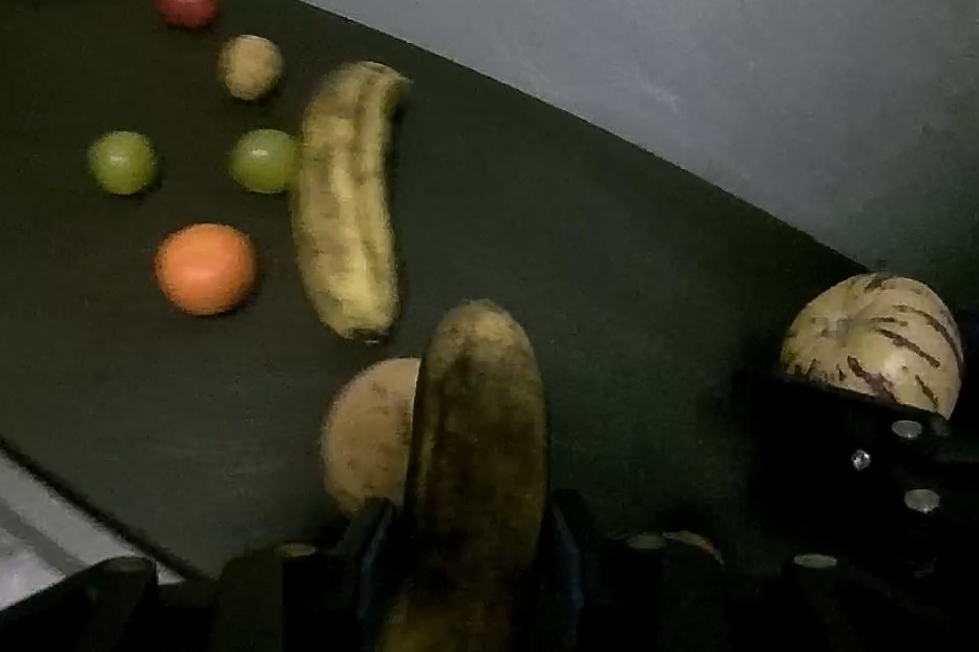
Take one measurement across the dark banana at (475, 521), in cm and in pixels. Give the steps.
Real size ~ 2.5 cm
Edges: (402, 508), (541, 533)
Apparent size = sqrt((541 - 402)**2 + (533 - 508)**2) = 141 px
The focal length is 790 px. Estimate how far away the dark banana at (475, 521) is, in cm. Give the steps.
Distance = focal length * real size / apparent size = 790 * 2.5 / 141 = 14.0 cm
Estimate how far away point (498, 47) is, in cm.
33.4
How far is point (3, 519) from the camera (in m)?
0.214
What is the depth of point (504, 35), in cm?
32.7
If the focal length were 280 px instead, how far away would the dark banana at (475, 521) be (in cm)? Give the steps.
Distance = focal length * real size / apparent size = 280 * 2.5 / 141 = 5.0 cm
